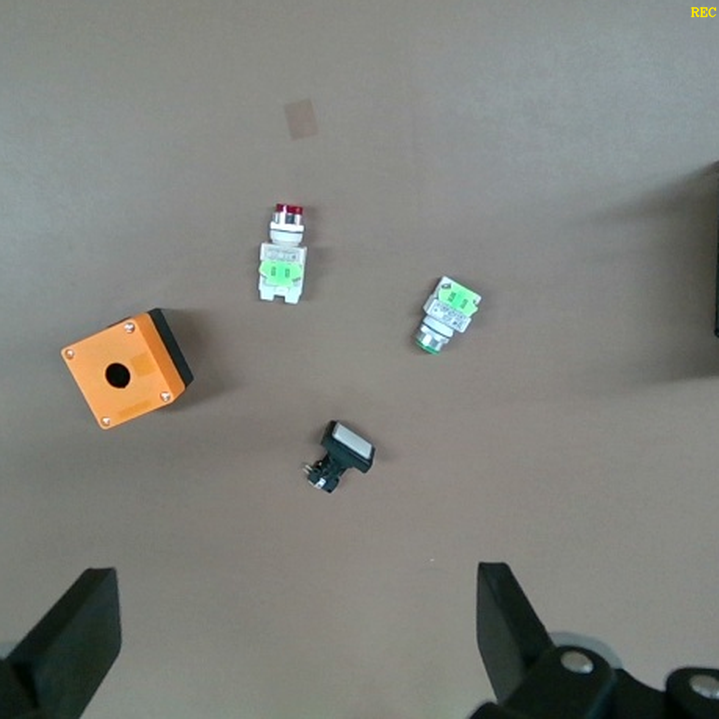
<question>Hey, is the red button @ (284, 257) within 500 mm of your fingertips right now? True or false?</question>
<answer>true</answer>
